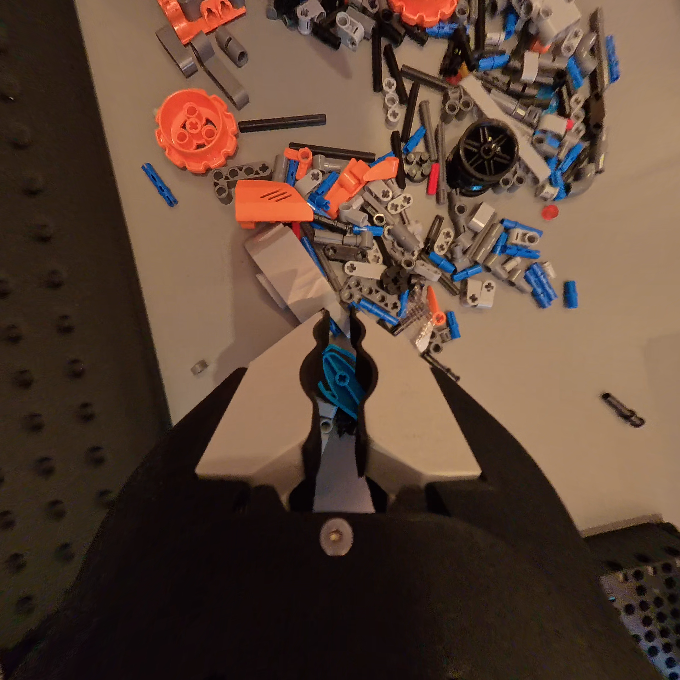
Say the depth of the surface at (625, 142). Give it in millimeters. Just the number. 166
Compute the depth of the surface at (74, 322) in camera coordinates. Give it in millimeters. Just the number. 136
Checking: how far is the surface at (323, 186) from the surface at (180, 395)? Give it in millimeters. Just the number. 138
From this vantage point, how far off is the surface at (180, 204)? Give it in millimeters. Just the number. 155
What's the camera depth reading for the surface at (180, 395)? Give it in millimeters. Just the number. 158
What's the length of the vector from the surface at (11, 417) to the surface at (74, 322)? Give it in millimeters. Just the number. 53
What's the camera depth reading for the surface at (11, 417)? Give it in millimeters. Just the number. 135
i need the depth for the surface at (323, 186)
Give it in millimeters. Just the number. 153
